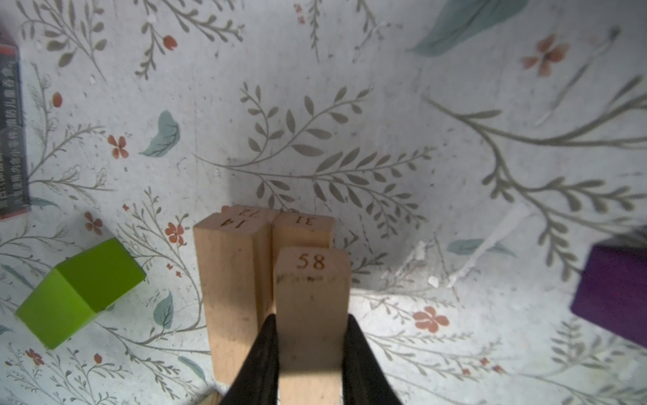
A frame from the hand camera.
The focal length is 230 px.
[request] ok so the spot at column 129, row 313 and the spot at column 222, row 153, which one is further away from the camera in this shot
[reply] The spot at column 129, row 313
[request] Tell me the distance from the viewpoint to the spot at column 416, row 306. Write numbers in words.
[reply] Eleven centimetres
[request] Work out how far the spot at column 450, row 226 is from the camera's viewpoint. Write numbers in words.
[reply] Nine centimetres
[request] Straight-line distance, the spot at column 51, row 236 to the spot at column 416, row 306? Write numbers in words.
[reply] Twenty-three centimetres
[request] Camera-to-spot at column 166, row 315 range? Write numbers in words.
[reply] Fifteen centimetres
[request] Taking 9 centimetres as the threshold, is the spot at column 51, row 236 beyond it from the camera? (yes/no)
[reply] Yes
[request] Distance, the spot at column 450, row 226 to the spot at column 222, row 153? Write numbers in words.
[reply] Ten centimetres
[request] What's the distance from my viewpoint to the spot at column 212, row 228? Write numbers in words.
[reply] Eight centimetres
